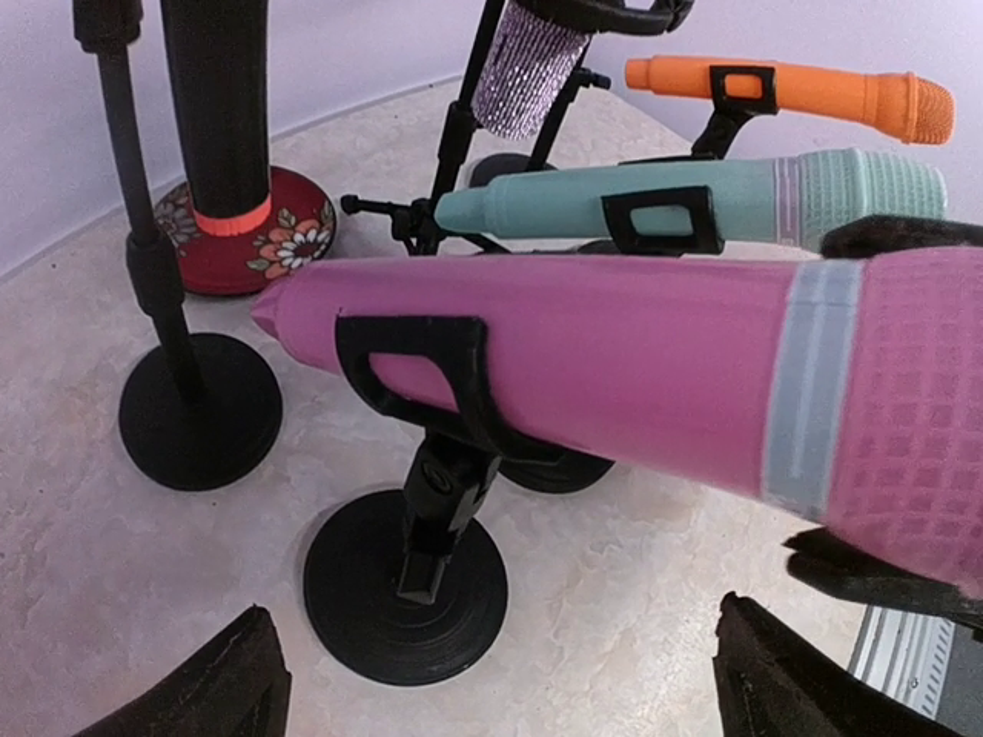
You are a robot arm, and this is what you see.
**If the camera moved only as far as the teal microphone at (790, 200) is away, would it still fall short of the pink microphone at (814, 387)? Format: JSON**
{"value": "no"}

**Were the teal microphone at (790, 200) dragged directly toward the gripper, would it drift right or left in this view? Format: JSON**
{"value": "left"}

